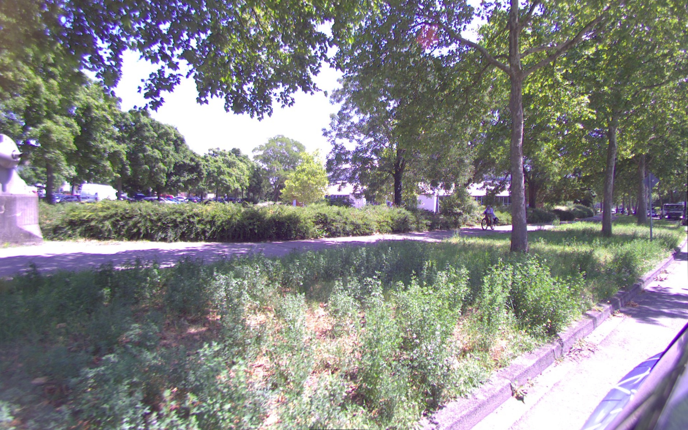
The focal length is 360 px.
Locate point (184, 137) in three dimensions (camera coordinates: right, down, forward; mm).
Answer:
(-18710, -8513, 42885)

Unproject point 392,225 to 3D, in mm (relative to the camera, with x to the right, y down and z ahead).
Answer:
(2615, 702, 17578)

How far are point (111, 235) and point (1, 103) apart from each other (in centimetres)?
809

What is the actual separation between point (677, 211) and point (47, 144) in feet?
253

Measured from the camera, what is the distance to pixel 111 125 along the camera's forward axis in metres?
29.9

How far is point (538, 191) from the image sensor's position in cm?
4754

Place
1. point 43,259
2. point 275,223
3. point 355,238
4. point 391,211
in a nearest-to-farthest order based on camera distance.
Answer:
point 43,259
point 275,223
point 355,238
point 391,211

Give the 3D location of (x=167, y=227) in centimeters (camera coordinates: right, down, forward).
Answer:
(-594, 56, 1228)

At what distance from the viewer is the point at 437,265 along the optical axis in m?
6.70

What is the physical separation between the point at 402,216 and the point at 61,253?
45.1 ft

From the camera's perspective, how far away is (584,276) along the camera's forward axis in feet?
23.2

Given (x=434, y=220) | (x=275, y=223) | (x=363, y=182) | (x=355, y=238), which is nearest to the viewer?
(x=275, y=223)

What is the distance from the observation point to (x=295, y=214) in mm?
13669

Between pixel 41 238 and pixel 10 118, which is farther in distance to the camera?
pixel 10 118

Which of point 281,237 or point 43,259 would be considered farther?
point 281,237

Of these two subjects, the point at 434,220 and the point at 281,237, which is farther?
the point at 434,220

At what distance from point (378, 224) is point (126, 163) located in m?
24.7

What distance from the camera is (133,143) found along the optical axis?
3609 centimetres

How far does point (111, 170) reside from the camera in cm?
2730

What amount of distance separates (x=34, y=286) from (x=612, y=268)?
1002 cm

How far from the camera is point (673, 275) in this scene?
8249 mm

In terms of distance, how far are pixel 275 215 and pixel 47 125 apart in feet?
38.5

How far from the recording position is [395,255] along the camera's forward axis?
757cm
